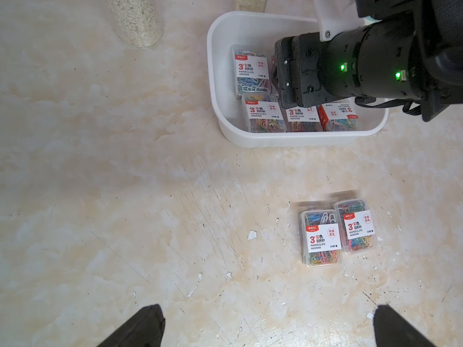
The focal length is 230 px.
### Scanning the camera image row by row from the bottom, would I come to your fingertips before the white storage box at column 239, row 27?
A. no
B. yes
B

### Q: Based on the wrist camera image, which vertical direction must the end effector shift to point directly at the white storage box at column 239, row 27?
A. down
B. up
B

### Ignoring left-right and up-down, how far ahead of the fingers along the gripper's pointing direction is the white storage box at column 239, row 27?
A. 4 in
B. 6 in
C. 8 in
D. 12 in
D

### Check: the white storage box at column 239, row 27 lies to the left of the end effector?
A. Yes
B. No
A

